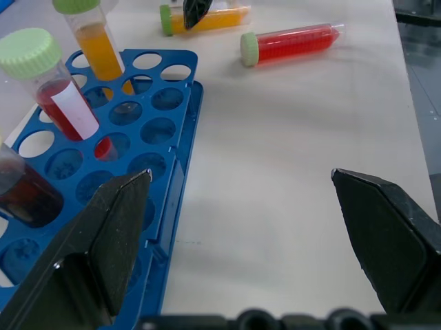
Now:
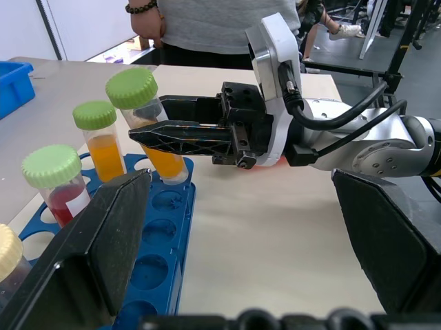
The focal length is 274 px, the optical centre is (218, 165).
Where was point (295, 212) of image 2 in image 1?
[311, 114]
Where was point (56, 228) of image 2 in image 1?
[53, 127]
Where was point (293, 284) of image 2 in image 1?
[300, 186]
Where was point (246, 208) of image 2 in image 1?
[256, 110]
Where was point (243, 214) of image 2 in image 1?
[253, 116]
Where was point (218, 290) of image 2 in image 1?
[221, 190]
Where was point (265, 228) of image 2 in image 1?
[275, 131]
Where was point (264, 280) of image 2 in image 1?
[270, 181]
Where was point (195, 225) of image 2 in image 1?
[201, 127]
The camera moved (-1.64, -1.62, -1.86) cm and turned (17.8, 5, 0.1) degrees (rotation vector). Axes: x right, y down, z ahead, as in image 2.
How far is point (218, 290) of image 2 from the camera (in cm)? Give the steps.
In image 1: (221, 190)
Lens distortion: small
Without the rotation = (221, 190) rotated by (-17.8, -5, -0.1) degrees = (196, 282)
Parallax in x = 196 - 218 = -22 px
Pixels from centre = 196 - 218 = -22 px
Depth = (focal length * move right - pixels from centre * move ahead) / parallax = (274 * (-1.64) - (-22) * (-1.86)) / (-22) = (-449.36 - 40.92) / (-22) = -490.28 / (-22) = 22.3 cm
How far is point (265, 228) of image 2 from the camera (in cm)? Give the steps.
In image 1: (275, 131)
Lens distortion: small
Without the rotation = (275, 131) rotated by (-17.8, -5, -0.1) degrees = (251, 217)
Parallax in x = 251 - 265 = -14 px
Pixels from centre = 251 - 218 = 33 px
Depth = (focal length * move right - pixels from centre * move ahead) / parallax = (274 * (-1.64) - 33 * (-1.86)) / (-14) = (-449.36 - (-61.38)) / (-14) = -387.98 / (-14) = 27.7 cm
